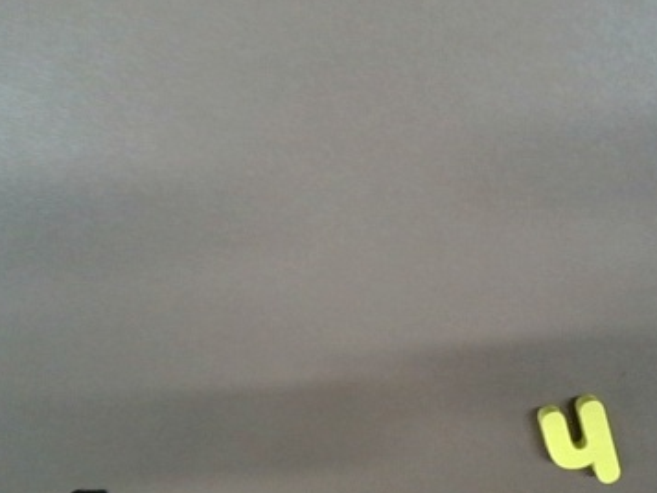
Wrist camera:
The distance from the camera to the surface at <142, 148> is 25.7 centimeters.
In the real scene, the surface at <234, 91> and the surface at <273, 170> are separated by 3.0 centimeters, point to point.
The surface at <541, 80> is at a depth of 24.3 centimeters.
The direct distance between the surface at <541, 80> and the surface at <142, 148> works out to 14.2 centimeters.
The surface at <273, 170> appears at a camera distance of 25.5 centimeters.
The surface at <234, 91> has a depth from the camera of 25.2 centimeters.
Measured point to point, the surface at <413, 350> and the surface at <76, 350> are 12.6 centimeters apart.
